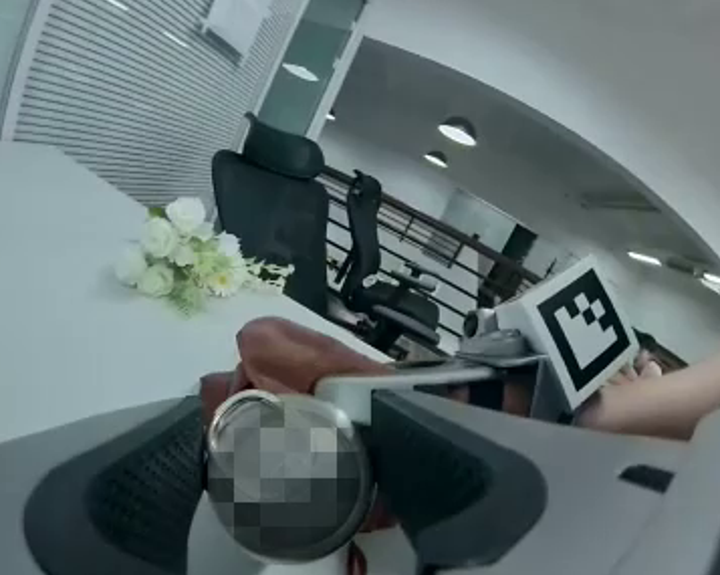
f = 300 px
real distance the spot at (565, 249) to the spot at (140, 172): 4.45 m.
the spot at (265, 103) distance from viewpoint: 1.39 m.
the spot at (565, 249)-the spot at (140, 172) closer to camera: The spot at (140, 172).
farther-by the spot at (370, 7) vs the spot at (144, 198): 0.92 m.
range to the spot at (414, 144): 3.79 m.
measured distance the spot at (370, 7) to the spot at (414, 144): 2.04 m.
